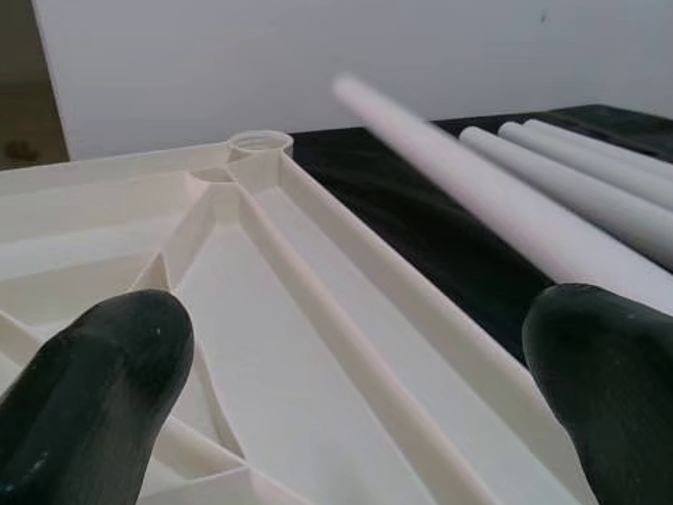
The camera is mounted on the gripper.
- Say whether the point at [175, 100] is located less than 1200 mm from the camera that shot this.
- Yes.
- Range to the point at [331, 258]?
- Approx. 340 mm.
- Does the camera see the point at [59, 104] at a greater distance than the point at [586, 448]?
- Yes.
